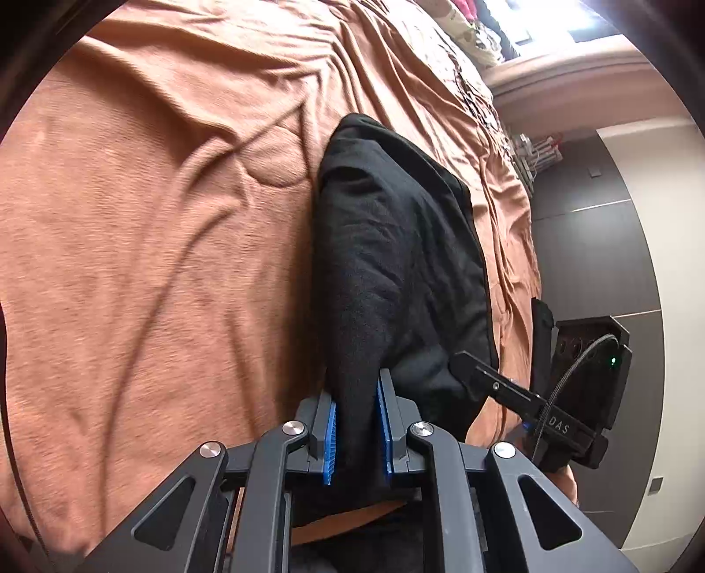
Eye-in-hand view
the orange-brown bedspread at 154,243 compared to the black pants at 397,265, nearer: orange-brown bedspread
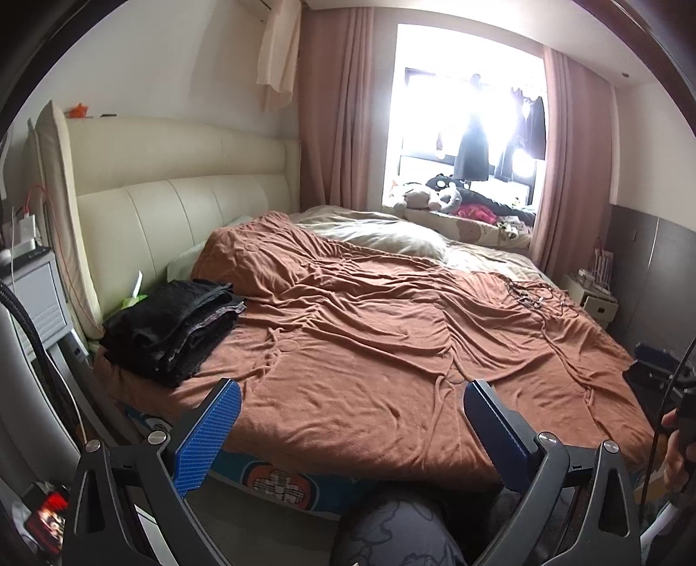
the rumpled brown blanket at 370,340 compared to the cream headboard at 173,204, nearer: rumpled brown blanket
